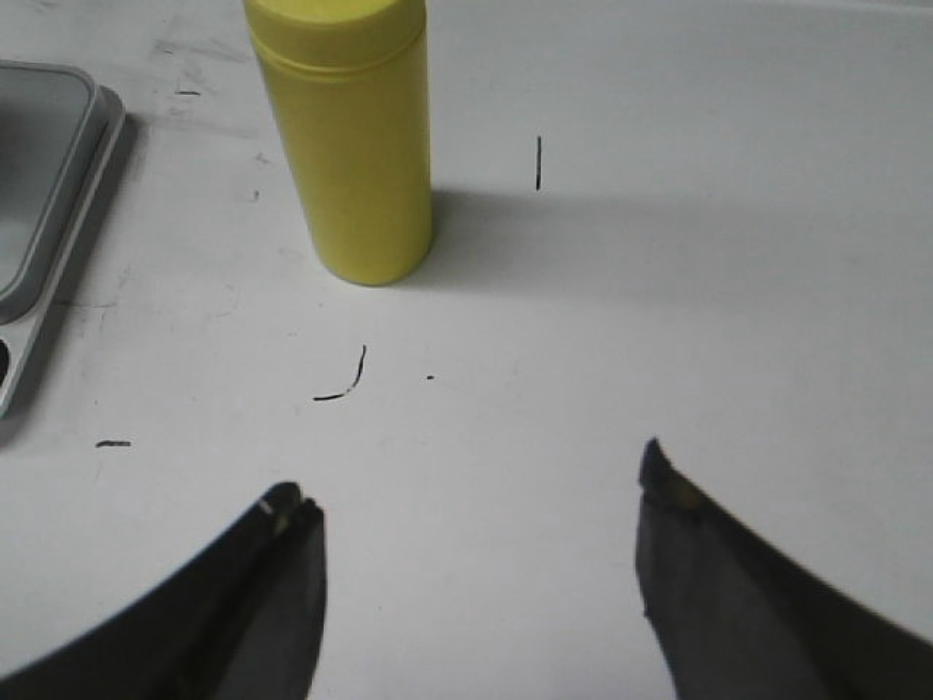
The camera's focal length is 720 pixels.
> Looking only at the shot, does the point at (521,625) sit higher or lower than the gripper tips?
lower
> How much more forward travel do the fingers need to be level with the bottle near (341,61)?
roughly 0.157 m
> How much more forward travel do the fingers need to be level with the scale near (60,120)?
roughly 0.279 m
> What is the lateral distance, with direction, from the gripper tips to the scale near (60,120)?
left by 0.207 m
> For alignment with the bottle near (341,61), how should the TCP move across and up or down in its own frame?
left by 0.044 m; up by 0.071 m
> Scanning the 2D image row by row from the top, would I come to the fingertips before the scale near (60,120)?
no
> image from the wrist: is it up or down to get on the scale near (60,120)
up
